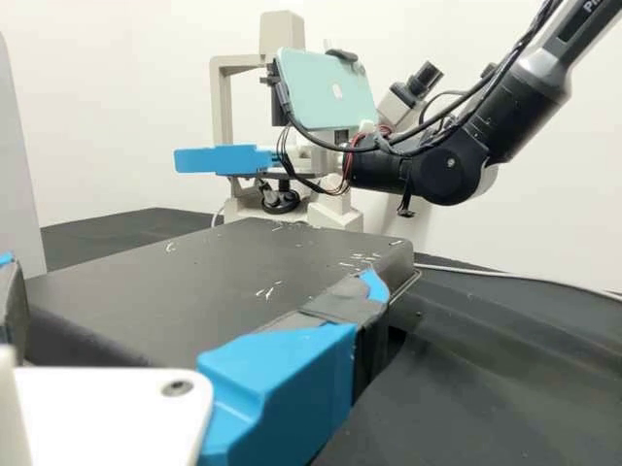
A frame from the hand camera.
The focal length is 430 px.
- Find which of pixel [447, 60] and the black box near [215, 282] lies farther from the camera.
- pixel [447, 60]
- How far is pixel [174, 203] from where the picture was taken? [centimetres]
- about 124.5 centimetres
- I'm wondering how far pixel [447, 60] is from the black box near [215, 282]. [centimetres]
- about 60.4 centimetres
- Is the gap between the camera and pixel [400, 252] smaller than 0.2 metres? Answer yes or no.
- no
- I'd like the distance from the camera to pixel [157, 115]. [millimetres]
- about 1187 millimetres
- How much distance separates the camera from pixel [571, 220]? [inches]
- about 26.7 inches
